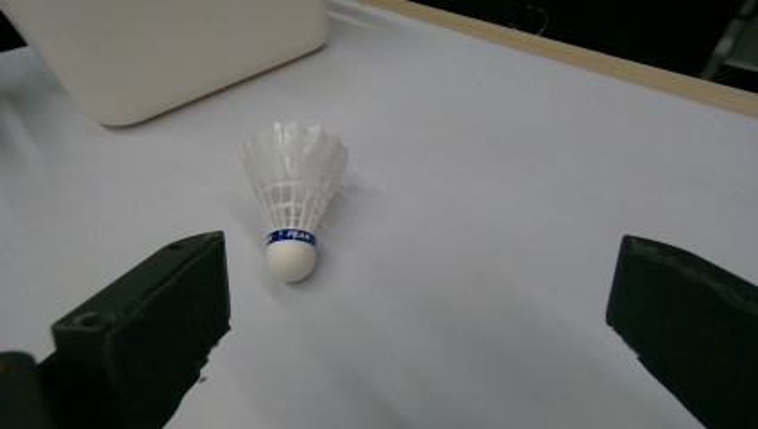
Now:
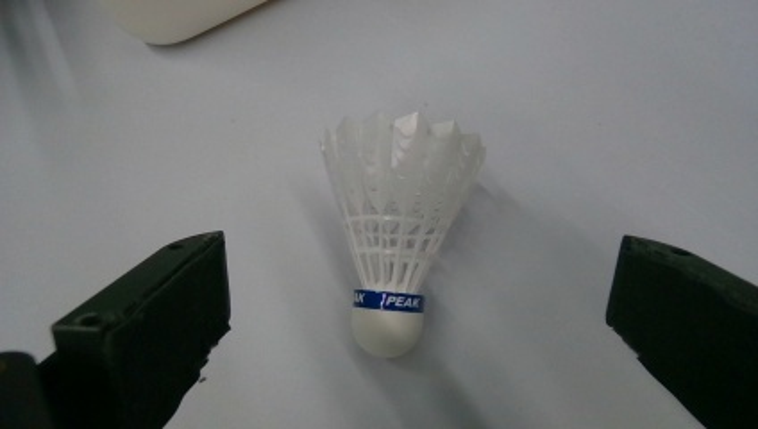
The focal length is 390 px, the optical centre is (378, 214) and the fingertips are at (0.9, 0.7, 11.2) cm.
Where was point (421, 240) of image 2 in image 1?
[308, 198]
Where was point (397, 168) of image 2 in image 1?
[288, 152]
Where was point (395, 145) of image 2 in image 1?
[285, 138]
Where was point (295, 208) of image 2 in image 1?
[225, 211]
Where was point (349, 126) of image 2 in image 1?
[257, 134]
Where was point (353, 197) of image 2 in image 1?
[262, 176]
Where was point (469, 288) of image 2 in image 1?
[352, 246]
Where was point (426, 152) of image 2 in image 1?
[305, 142]
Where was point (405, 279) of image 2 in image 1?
[300, 222]
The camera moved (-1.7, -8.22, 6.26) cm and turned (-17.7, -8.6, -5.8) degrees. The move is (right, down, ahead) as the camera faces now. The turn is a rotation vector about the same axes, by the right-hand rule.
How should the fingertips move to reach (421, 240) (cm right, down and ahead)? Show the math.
Match in image 1: (308, 198)
Lens distortion: small
Corrected for the turn = (308, 198) rotated by (17.7, 8.6, 5.8) degrees = (373, 68)
Shift in y = 68 - 240 = -172 px
Pixels from centre = 68 - 214 = -146 px
Depth = (focal length * move down - pixels from centre * move ahead) / shift = (390 * (-8.22) - (-146) * 6.26) / (-172) = (-3205.8 - (-913.96)) / (-172) = -2291.84 / (-172) = 13.3 cm
Right of the camera = (x - centre x) * depth / focal length = (421 - 378) * 13.3 / 390 = 1.5 cm
Down from the camera = (y - centre y) * depth / focal length = (240 - 214) * 13.3 / 390 = 0.9 cm
Offset = (right, down, depth) - fingertips = (1.5, 0.9, 13.3) - (0.9, 0.7, 11.2) = (0.6, 0.2, 2.1) cm
Between the fingers? no
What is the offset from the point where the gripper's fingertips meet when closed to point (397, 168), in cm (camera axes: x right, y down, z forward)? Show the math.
Match in image 1: (288, 152)
Lens distortion: small
Corrected for the turn = (288, 152) rotated by (17.7, 8.6, 5.8) degrees = (356, 14)
Shift in y = 14 - 168 = -154 px
Pixels from centre = 14 - 214 = -200 px
Depth = (focal length * move down - pixels from centre * move ahead) / shift = (390 * (-8.22) - (-200) * 6.26) / (-154) = (-3205.8 - (-1252)) / (-154) = -1953.8 / (-154) = 12.7 cm
Right of the camera = (x - centre x) * depth / focal length = (397 - 378) * 12.7 / 390 = 0.6 cm
Down from the camera = (y - centre y) * depth / focal length = (168 - 214) * 12.7 / 390 = -1.5 cm
Offset = (right, down, depth) - fingertips = (0.6, -1.5, 12.7) - (0.9, 0.7, 11.2) = (-0.3, -2.2, 1.5) cm
Between the fingers? no
